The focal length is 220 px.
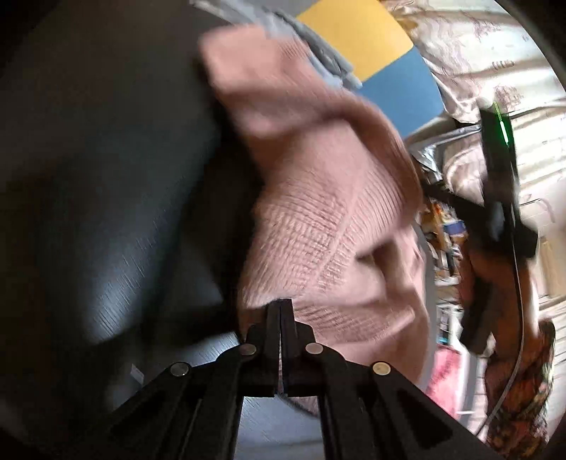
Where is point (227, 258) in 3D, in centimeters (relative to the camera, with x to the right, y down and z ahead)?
(-3.2, 0.8, 13.1)

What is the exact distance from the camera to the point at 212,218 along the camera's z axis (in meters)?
0.130

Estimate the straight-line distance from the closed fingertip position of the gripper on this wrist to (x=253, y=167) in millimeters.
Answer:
105

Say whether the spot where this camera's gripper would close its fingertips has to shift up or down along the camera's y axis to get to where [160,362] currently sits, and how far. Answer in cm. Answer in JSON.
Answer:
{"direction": "down", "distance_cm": 2.4}

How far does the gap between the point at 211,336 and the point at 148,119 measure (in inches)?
5.78

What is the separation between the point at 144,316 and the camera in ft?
0.292

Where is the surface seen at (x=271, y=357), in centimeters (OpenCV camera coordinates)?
(-0.3, 4.1, 7.2)

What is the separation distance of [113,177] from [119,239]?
35 mm

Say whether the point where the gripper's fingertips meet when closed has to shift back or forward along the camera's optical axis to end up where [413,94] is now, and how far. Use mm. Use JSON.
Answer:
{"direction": "forward", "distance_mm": 550}

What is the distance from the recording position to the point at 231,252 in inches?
5.28

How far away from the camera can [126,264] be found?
3.50 inches

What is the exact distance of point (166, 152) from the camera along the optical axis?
0.117m

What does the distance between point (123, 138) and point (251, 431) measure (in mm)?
209

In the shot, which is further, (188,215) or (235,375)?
(188,215)

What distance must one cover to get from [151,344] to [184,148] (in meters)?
0.122

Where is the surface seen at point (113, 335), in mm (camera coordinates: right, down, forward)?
(-79, 43, 75)

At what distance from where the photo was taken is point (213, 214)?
132 mm

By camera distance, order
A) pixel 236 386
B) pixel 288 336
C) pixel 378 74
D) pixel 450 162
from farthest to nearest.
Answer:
pixel 450 162 > pixel 378 74 > pixel 288 336 > pixel 236 386

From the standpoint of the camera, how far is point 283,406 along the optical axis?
5.18 inches

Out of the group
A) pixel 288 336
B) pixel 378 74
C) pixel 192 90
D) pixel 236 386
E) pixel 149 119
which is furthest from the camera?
pixel 378 74

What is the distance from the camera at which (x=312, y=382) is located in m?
0.062

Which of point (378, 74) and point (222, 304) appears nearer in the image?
point (222, 304)

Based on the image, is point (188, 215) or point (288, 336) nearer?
point (288, 336)

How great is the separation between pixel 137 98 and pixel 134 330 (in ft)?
0.505

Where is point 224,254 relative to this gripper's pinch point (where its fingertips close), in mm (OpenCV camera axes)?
(-33, -29, 0)

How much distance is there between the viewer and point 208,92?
15.2 centimetres

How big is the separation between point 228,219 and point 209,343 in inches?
3.05
